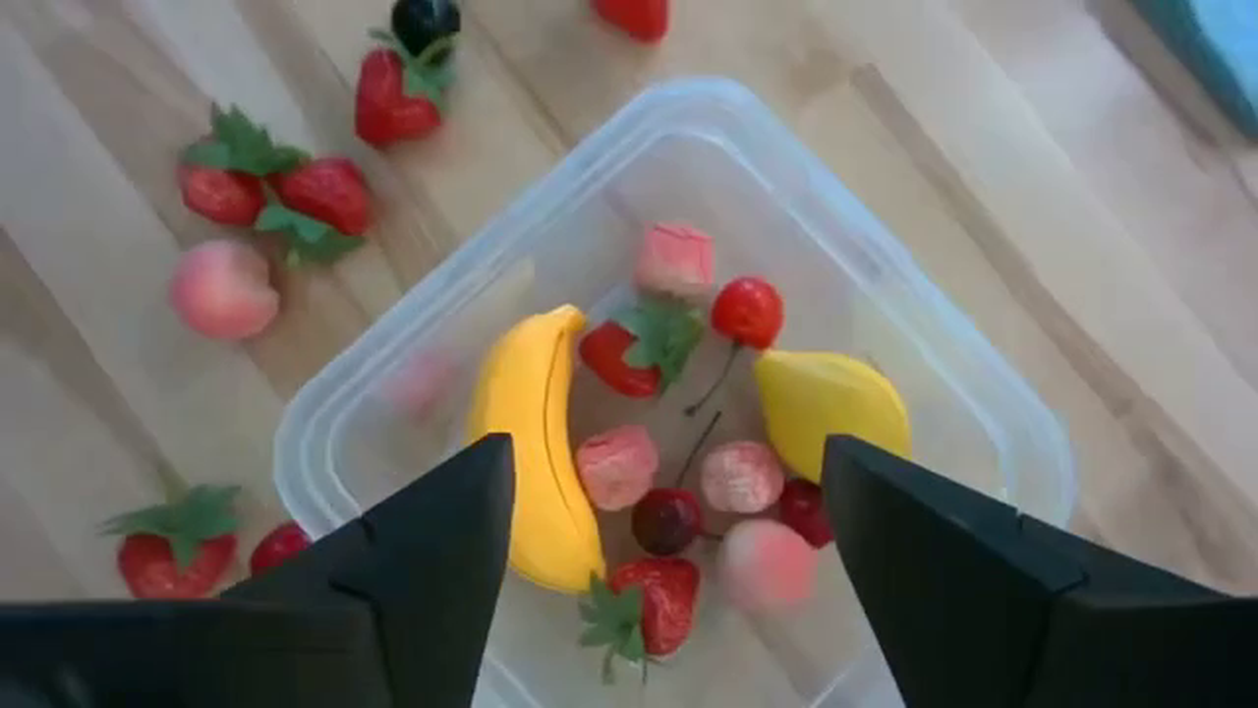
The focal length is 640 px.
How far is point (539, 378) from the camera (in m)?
0.214
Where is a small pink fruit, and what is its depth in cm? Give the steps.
Pixel: (225, 297)
Edge pixels: (224, 240), (224, 339)
Span in the image = 339 - 240 = 99 px
Actual span ≈ 3.3 cm
Depth = focal length · actual span / span in the image = 640 · 3.3 / 99 = 21.3 cm
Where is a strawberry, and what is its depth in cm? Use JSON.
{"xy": [177, 551], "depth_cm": 20.7}
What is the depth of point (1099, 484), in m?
0.255
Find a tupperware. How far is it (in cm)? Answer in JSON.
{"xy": [692, 160], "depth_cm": 24.9}
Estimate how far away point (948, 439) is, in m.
0.250
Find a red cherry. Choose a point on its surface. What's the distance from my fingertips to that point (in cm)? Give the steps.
Where the fingertips would meet: at (690, 465), depth ≈ 10.9 cm
Red cherry: at (800, 504), depth ≈ 22.2 cm
Ahead = object depth - fingertip depth = 22.2 - 10.9 = 11.3 cm
Right of the fingertips ≈ 4.9 cm
Down from the fingertips ≈ 3.3 cm
Distance = √(ahead² + right² + down²) = √(11.3² + 4.9² + 3.3²) = 12.8 cm
